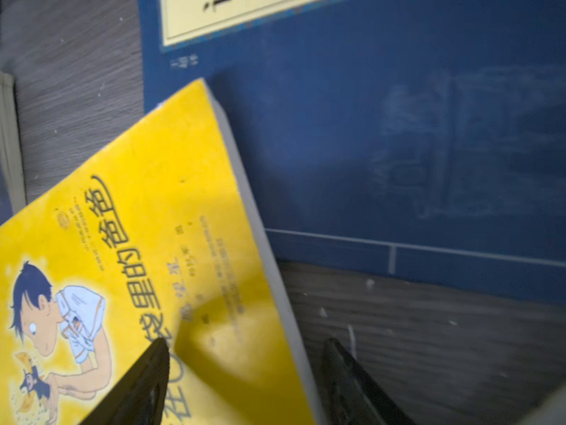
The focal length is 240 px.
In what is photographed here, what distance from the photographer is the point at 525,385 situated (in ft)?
0.273

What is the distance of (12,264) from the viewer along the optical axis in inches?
4.89

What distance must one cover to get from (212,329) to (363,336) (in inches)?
2.26

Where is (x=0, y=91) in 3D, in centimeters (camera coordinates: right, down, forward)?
(-24.1, -9.8, 16.8)

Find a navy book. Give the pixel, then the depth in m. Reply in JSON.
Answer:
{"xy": [399, 147], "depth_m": 0.082}

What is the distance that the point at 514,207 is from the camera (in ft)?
0.246

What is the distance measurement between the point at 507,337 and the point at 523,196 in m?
0.041

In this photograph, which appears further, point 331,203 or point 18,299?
point 18,299

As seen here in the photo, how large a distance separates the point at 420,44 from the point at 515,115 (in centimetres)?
3.1

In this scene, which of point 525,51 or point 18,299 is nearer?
point 525,51

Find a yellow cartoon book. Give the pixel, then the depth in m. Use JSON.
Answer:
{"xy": [141, 220], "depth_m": 0.094}

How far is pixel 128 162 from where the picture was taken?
93 millimetres

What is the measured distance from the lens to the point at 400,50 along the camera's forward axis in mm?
79

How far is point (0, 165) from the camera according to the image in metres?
0.165

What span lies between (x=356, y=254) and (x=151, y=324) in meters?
0.087

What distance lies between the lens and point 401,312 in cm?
9.3

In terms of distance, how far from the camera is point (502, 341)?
85 mm

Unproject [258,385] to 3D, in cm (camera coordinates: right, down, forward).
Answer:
(-0.9, 5.7, 8.2)
